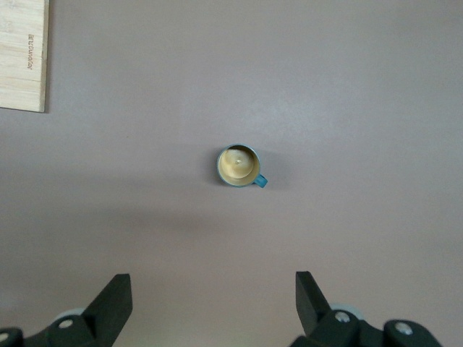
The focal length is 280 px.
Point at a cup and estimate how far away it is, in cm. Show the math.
Pixel: (239, 162)
Edge pixels: (216, 164), (260, 166)
Size in the image = sqrt((260 - 216)^2 + (166 - 164)^2) = 44 px
Real size ≈ 9.2 cm
Depth = focal length * real size / size in the image = 280 * 9.2 / 44 = 58.5 cm
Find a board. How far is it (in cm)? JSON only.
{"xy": [23, 17], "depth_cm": 55.8}
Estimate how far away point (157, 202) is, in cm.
63.0
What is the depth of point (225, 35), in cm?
58.5
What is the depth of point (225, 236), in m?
0.640
